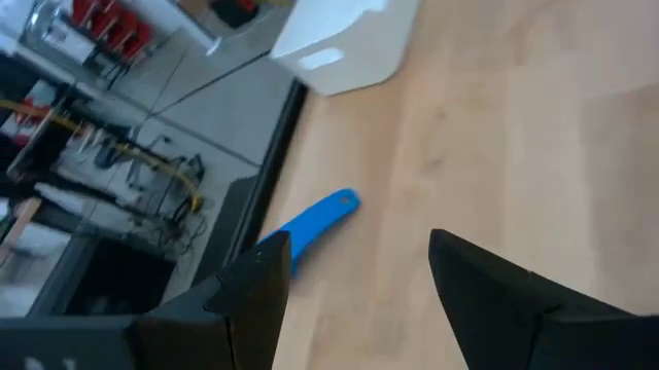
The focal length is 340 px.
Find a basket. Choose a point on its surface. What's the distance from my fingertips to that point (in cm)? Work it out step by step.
Where the fingertips would meet: at (363, 246), depth ≈ 11.0 cm
Basket: at (345, 42), depth ≈ 33.6 cm
Forward = object depth − fingertip depth = 33.6 − 11.0 = 22.6 cm
Right of the fingertips ≈ 0.3 cm
Down from the fingertips ≈ -16.6 cm
Straight-line distance = √(forward² + right² + down²) = √(22.6² + 0.3² + (-16.6)²) = 28.0 cm
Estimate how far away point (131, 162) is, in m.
2.956
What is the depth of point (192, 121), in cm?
330.0
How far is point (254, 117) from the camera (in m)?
2.497
